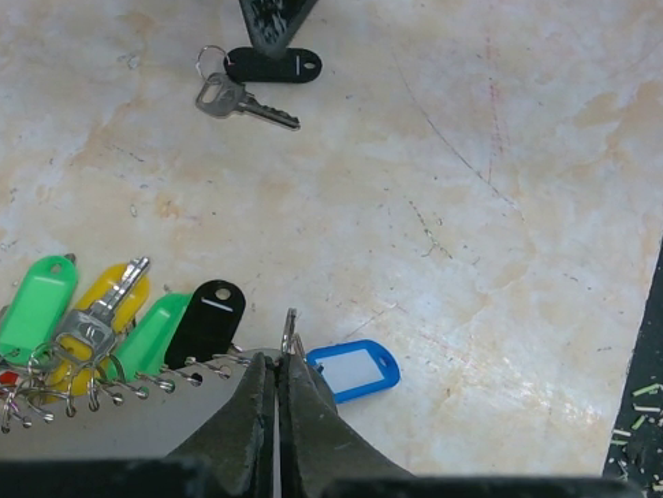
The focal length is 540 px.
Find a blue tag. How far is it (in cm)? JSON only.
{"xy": [358, 368], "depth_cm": 20.6}
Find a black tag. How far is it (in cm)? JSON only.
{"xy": [204, 334], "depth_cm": 21.1}
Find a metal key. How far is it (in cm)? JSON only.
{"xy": [231, 100], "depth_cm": 26.1}
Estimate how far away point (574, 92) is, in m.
0.262
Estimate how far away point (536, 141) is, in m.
0.252
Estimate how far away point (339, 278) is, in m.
0.229
